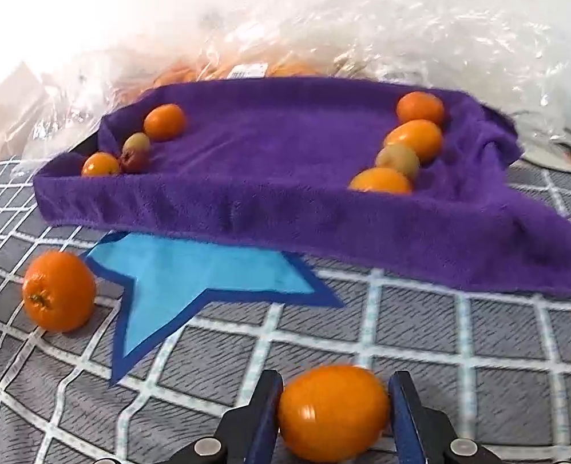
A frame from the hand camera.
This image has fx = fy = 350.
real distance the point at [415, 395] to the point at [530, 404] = 6cm.
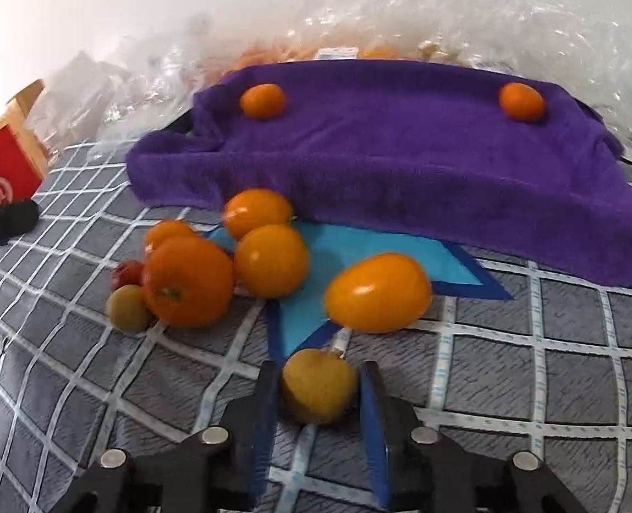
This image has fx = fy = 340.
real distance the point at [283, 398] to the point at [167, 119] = 33cm.
